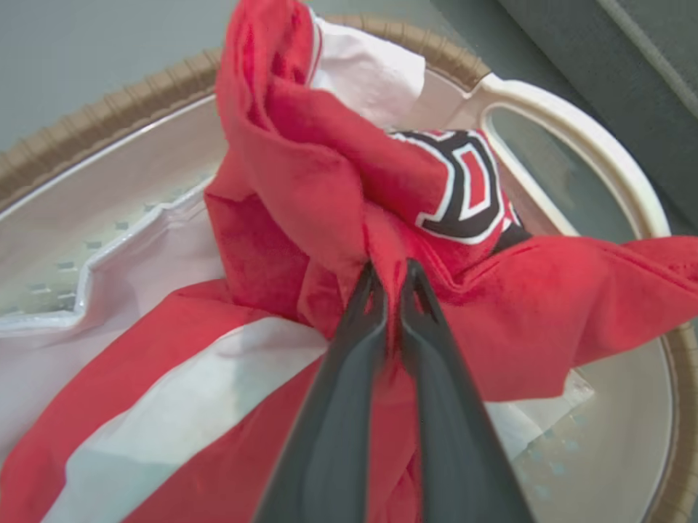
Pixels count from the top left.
Let me know the depth of the basket at (62, 144). Reply in plain English.
Answer: Its depth is about 10.8 centimeters.
What's the straight distance from the basket at (62, 144) over to the clothing at (326, 168)? Reply in plain English.
Answer: That's roughly 8.1 centimeters.
Let me know the depth of the clothing at (326, 168). Reply in plain English.
Answer: The camera is 8.9 centimeters from the clothing at (326, 168).
camera to the point at (381, 57) distance pls
Reply in plain English.
Answer: 12.6 centimeters, roughly.
Between the point at (536, 440) and the point at (565, 480), which is nearer the lens? Reply in plain English.
Answer: Pretty sure it's the point at (565, 480).
